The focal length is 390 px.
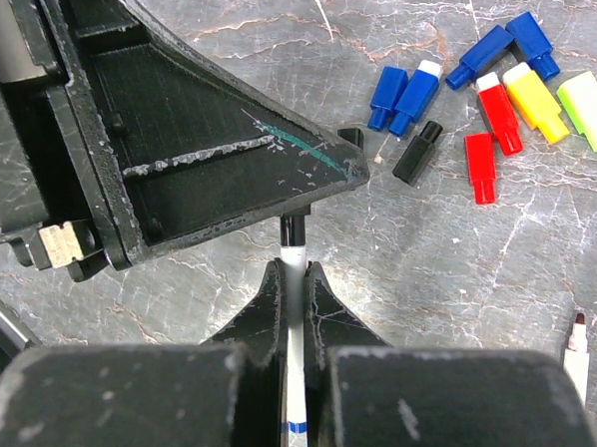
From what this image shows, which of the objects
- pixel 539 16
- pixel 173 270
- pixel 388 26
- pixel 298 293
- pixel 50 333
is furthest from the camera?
pixel 50 333

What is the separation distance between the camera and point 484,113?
0.637 ft

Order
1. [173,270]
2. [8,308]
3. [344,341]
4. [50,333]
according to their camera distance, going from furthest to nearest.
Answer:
[8,308] > [50,333] > [173,270] > [344,341]

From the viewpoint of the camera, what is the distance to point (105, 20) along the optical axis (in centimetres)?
10.4

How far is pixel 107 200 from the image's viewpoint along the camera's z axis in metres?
0.099

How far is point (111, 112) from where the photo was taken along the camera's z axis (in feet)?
0.349

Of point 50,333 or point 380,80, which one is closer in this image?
point 380,80

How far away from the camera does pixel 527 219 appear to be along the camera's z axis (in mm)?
187

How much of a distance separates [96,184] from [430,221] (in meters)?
0.160

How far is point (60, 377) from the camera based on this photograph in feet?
0.108

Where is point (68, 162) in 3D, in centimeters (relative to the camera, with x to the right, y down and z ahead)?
(-6.0, -1.6, 10.2)

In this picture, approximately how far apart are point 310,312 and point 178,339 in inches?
7.31

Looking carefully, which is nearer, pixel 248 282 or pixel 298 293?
pixel 298 293

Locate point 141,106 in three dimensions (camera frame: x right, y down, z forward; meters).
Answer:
(-0.045, -0.034, 0.113)

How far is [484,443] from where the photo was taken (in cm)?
3.0

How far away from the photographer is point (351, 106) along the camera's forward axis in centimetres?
22.6

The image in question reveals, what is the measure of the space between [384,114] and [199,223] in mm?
134

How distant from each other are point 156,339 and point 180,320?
0.077ft

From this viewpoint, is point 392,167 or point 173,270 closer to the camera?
point 392,167

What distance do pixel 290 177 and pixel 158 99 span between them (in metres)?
0.045

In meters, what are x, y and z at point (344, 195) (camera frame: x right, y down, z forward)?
(0.026, -0.016, 0.222)

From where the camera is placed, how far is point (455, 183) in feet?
0.660

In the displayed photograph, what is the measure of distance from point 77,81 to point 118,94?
0.050 feet
